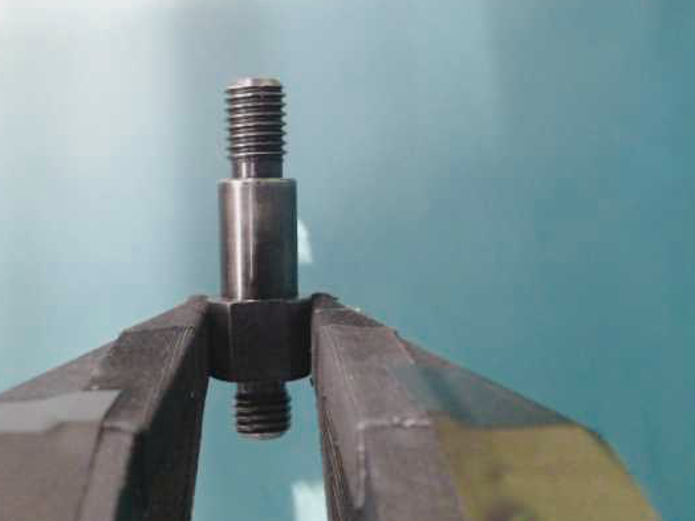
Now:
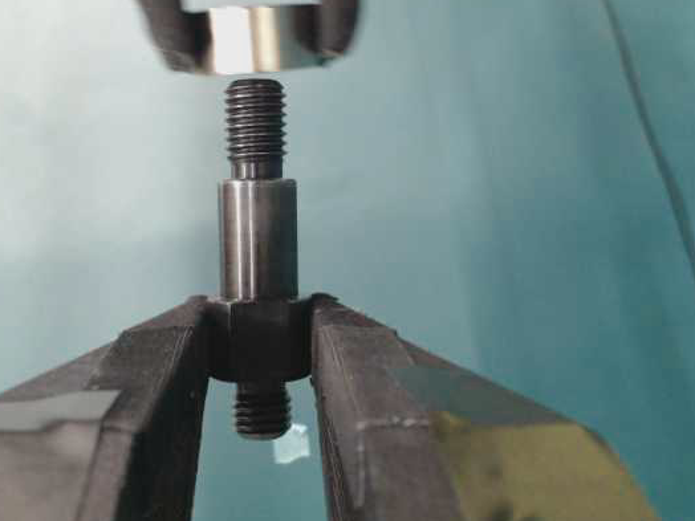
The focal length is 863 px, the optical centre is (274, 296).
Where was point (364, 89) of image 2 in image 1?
out of view
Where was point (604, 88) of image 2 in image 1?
out of view
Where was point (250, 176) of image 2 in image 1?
moved
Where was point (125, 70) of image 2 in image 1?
out of view
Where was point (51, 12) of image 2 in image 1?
out of view
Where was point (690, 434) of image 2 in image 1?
out of view
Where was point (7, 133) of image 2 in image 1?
out of view
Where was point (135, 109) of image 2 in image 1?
out of view
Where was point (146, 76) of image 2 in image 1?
out of view
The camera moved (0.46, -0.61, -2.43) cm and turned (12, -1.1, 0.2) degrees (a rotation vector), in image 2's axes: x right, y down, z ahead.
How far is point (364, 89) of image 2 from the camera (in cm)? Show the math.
In image 1: out of view, so can't triangulate
Depth by eye ≈ 35.2 cm
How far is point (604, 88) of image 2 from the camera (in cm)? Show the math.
In image 1: out of view, so can't triangulate
Depth by eye ≈ 33.7 cm
